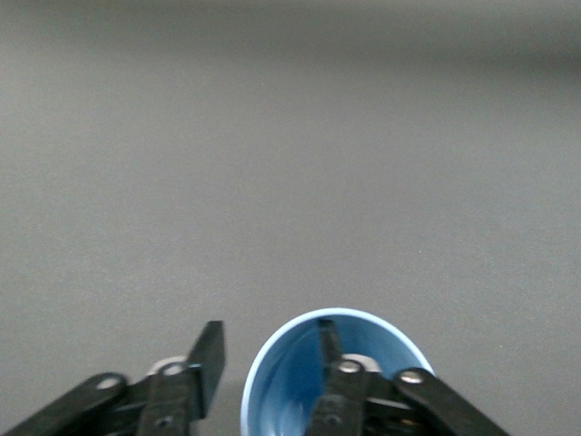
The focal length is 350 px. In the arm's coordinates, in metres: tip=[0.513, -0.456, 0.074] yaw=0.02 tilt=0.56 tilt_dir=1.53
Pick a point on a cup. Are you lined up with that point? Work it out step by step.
Cup: at (283, 388)
Spot straight below the gripper: (271, 357)
Gap right in the picture ≈ 0.006 m
Gap up in the picture ≈ -0.013 m
Picture right, in the arm's axes = (cos(yaw), sin(yaw)) = (cos(0.02), sin(0.02)) = (1.000, 0.020)
Picture up, in the arm's axes = (-sin(yaw), cos(yaw)) = (-0.020, 1.000)
Move = gap right × picture right + gap up × picture up = 0.006 × (1.000, 0.020) + (-0.013) × (-0.020, 1.000) = (0.006, -0.013) m
Target = tip + move = (0.513, -0.456) + (0.006, -0.013) = (0.519, -0.469) m
Distance to move = √(0.006² + (-0.013)²) = 0.014 m
Lined up (within 0.02 m)? 0.014 < 0.02, so yes
